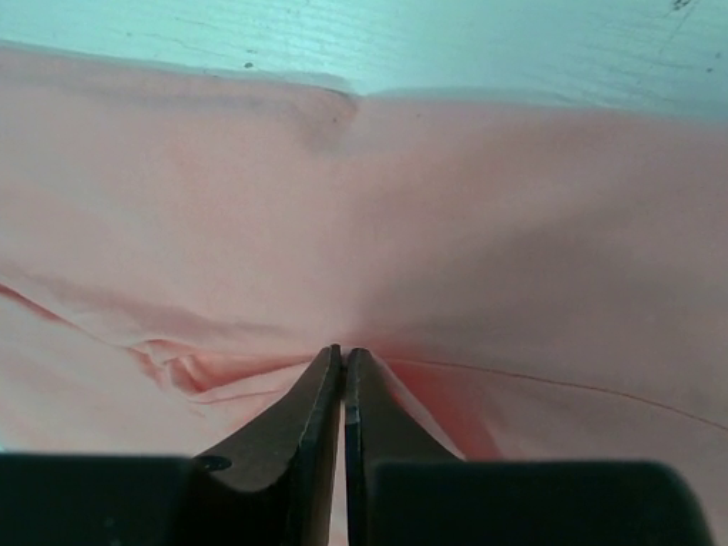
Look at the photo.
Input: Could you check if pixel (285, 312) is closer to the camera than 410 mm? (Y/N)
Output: Y
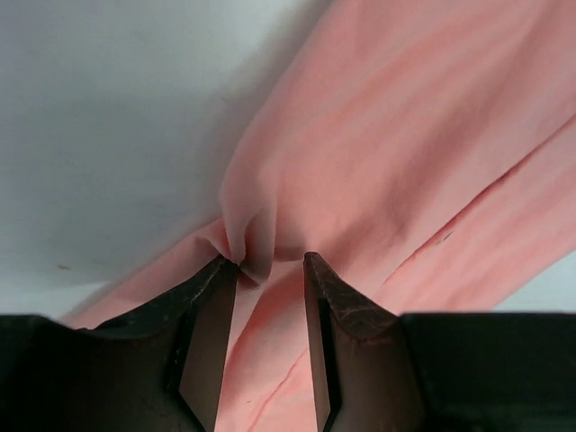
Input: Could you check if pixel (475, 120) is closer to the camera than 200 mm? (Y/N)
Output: Y
